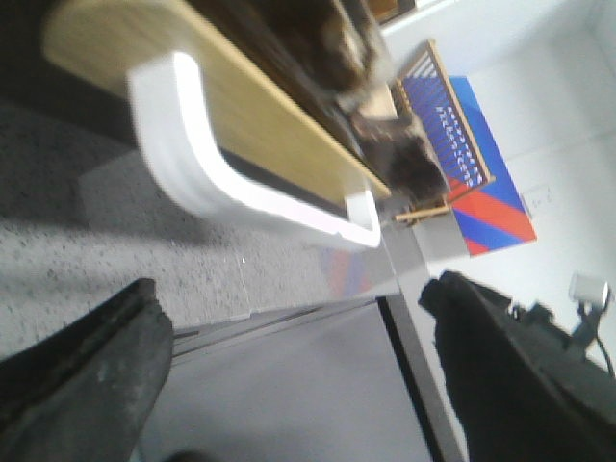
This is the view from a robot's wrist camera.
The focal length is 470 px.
- In this picture, how far from the camera is the surface at (59, 158), in centimeters?
- 25.8 cm
- How much distance separates the camera from the surface at (380, 42), in centimeters?
- 12.1 cm
- Who is nearer to the camera, the surface at (213, 256) or the surface at (284, 51)?
- the surface at (284, 51)
- how far away is the surface at (213, 256) from the surface at (284, 51)
Use centimeters.
- 28.1 cm
- I'd like to know the distance between the surface at (366, 24) and the surface at (533, 349). Use centimeters.
- 7.6 cm
- Looking at this photo, is the surface at (366, 24) farther from the camera than the surface at (533, 349)? Yes or no?
- yes
